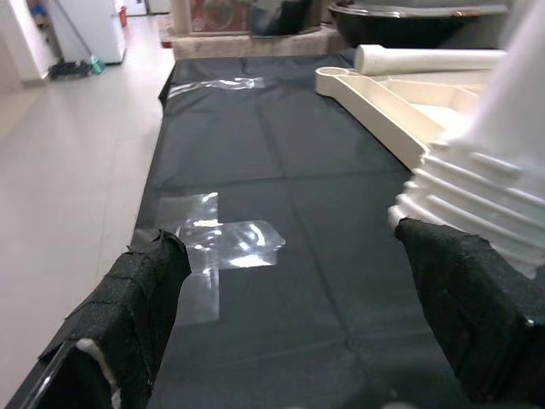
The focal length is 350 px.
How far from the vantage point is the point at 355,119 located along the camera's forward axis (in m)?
0.501

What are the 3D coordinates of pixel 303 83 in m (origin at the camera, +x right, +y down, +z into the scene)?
(0.053, -0.224, 0.640)

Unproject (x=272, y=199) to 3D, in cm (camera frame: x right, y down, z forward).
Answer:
(-0.3, -0.5, 33.8)

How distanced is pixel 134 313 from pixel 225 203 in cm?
26.5

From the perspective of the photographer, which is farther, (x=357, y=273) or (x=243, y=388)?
(x=357, y=273)

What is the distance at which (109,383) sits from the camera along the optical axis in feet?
0.204

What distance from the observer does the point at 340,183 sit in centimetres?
36.3

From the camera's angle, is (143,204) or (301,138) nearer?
(143,204)

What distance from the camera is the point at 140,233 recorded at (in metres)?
0.295

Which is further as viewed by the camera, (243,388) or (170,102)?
(170,102)

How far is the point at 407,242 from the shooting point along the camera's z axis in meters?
0.100

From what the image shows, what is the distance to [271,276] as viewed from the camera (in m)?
0.257

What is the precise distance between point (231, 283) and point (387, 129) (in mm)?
279

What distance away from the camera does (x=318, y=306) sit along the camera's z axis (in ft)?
0.771

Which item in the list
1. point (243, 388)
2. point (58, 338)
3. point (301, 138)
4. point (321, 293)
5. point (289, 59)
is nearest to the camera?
point (58, 338)

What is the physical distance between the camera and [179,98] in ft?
1.856

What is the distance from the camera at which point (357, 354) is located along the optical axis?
206 mm

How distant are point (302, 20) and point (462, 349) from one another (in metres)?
1.013

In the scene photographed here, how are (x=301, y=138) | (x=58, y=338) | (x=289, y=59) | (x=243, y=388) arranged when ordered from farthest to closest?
(x=289, y=59) > (x=301, y=138) > (x=243, y=388) > (x=58, y=338)

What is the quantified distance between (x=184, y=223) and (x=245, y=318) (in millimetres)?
115

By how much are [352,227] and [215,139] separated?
225mm

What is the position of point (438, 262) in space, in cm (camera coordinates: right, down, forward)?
(4.0, 1.4, 8.3)

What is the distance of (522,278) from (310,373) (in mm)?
156
